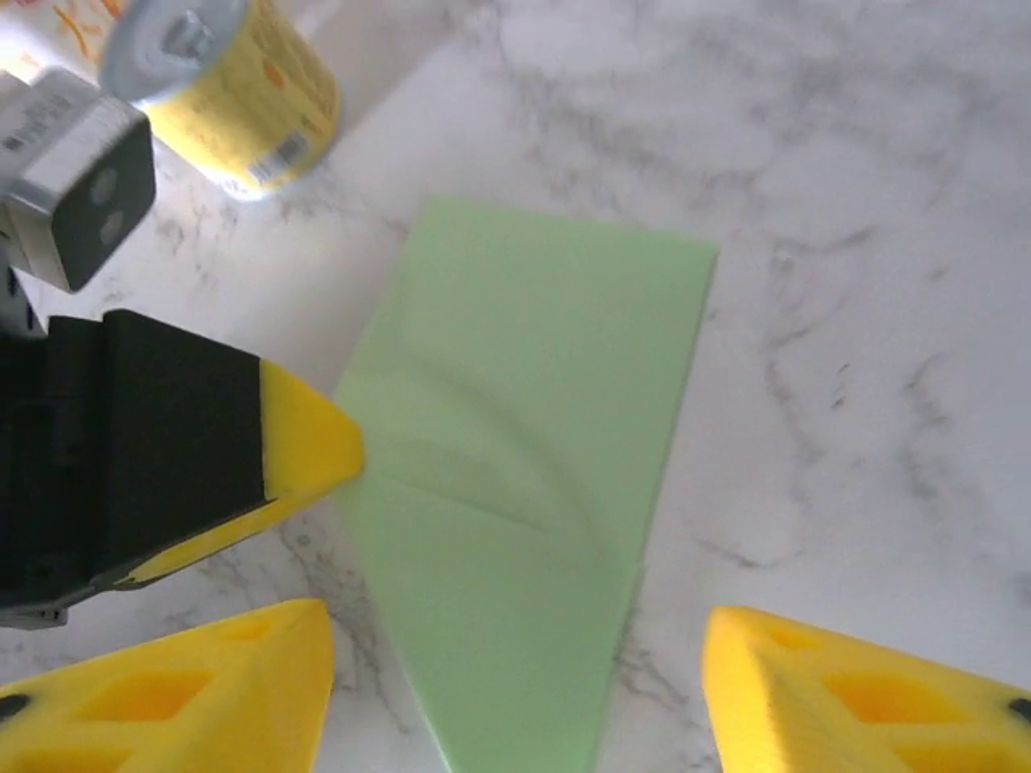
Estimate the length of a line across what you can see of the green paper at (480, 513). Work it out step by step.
True size ≈ 16.7 cm
Edges: (430, 725), (552, 217)
Size in pixels = sqrt((552 - 430)^2 + (725 - 217)^2) = 522 px
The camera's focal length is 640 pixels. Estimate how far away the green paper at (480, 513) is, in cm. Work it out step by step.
Distance = focal length * true size / size in pixels = 640 * 16.7 / 522 = 20.5 cm
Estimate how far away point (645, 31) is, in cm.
23.7
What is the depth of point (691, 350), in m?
0.189
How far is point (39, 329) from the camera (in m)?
0.145
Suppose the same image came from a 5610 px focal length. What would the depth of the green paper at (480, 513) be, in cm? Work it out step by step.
Distance = focal length * true size / size in pixels = 5610 * 16.7 / 522 = 179.5 cm
